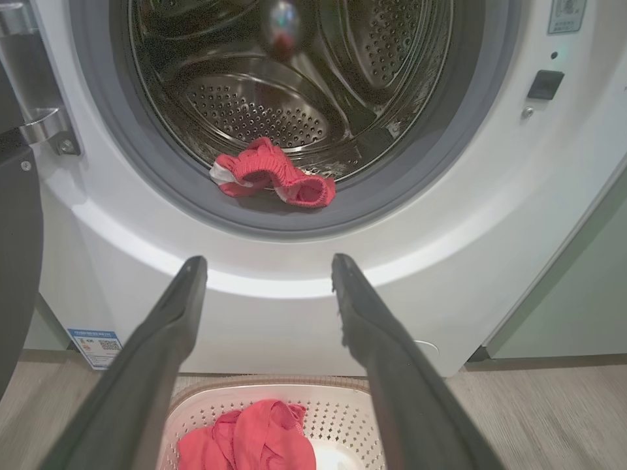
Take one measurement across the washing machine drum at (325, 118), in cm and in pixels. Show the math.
True size ≈ 32.4 cm
Edges: (104, 118), (482, 118)
Size in pixels = 482 − 104 = 378 px
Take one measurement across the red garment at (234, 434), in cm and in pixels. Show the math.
True size ≈ 15.0 cm
Edges: (186, 434), (303, 434)
Size in pixels = 303 − 186 = 117 px
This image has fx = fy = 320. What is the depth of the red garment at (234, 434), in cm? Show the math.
Distance = focal length × true size / size in pixels = 320 × 15.0 / 117 = 41.0 cm
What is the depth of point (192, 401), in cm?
39.0
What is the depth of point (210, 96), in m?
0.623
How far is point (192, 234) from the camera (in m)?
0.357
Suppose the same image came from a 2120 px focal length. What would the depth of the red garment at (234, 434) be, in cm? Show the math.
Distance = focal length × true size / size in pixels = 2120 × 15.0 / 117 = 271.8 cm
